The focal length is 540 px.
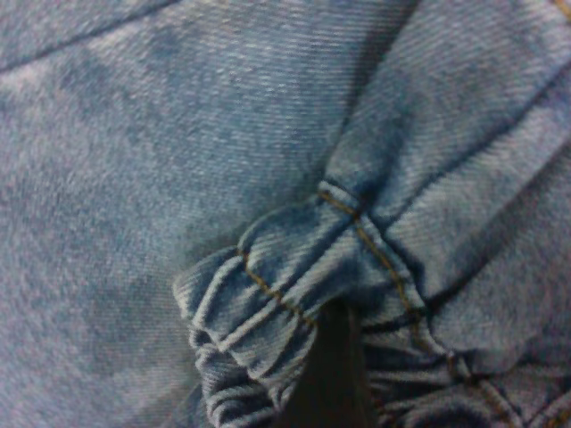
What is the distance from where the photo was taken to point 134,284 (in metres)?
0.122

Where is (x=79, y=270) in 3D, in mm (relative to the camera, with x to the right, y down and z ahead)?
(-46, 11, 120)

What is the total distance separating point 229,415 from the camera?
0.126 m

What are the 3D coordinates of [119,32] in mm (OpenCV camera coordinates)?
(-33, -36, 106)

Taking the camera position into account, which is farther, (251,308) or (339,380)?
(251,308)

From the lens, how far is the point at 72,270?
0.394ft

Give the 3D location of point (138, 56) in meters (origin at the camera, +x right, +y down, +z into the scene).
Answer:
(-0.030, -0.032, 0.107)

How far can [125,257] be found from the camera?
0.120 m

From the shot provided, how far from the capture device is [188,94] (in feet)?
0.360

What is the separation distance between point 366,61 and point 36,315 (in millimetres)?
90

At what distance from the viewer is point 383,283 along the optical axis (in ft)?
0.371

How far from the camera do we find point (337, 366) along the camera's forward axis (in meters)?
0.096

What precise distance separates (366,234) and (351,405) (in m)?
0.037

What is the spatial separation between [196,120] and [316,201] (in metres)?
0.030

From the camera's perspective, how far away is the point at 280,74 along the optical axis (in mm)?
108

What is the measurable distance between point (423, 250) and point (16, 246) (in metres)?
0.085

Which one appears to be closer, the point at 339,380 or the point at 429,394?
the point at 339,380

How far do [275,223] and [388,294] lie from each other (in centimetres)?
2.8

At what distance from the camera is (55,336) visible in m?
0.125

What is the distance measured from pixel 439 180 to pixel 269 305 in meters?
0.043
